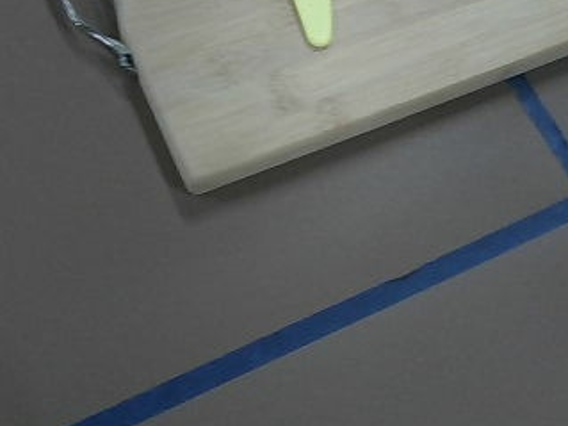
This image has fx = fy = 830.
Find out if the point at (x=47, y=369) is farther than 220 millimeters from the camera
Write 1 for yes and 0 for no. 1
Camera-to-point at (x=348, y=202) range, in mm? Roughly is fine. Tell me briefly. Depth: 352 millimeters.
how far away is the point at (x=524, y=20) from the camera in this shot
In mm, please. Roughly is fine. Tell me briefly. Somewhere near 373 millimeters.
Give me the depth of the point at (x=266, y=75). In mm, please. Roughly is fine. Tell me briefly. Its depth is about 351 millimeters.
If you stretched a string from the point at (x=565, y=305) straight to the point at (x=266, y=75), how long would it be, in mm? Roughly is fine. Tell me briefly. It comes to 159 millimeters.
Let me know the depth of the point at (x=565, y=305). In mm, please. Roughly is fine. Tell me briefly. Approximately 348 millimeters.
